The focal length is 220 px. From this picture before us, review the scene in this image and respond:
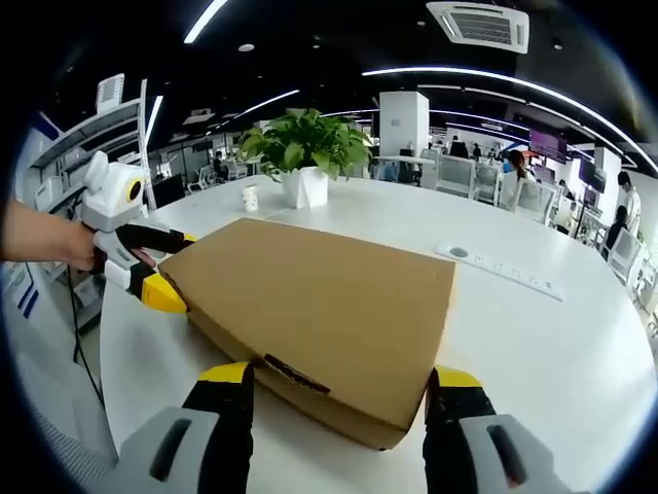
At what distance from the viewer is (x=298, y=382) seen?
9.0 centimetres

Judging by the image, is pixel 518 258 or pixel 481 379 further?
pixel 518 258

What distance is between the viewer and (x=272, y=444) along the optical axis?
0.12 meters

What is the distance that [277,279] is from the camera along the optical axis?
0.484ft

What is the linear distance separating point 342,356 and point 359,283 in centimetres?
5.5

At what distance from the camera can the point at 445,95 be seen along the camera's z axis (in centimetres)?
353.2

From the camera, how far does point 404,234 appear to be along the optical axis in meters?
0.45

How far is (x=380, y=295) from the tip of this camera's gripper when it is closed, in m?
0.04

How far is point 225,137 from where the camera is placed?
5170 millimetres

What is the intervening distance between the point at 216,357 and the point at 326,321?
0.17 meters

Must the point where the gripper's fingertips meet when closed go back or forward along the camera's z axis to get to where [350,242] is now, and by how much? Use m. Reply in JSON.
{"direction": "forward", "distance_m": 0.057}

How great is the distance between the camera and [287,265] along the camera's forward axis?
162 mm

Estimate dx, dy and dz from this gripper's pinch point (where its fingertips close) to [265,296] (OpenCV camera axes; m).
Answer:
(-0.058, -0.035, 0.006)

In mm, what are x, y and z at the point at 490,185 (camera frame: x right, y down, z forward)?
(1904, -987, 2082)

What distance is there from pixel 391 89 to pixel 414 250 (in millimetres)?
5447

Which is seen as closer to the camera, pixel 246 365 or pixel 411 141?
pixel 246 365

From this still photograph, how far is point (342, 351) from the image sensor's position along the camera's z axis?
0.10 metres

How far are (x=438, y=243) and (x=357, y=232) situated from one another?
17.6 centimetres

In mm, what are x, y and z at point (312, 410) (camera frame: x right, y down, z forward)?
(-15, 84, 105)

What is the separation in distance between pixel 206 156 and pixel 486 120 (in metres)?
7.93

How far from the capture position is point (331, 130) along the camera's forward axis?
502 millimetres

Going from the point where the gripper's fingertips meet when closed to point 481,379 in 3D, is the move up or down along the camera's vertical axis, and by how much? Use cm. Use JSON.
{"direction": "down", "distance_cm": 6.1}

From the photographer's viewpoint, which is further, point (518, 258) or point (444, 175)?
point (444, 175)

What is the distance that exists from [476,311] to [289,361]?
25.9 centimetres

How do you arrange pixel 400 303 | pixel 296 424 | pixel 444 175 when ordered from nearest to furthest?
1. pixel 400 303
2. pixel 296 424
3. pixel 444 175

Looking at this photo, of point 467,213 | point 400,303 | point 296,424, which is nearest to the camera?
point 400,303

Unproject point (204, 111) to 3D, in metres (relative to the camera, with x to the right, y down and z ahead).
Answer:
(-3.563, -4.086, 3.863)
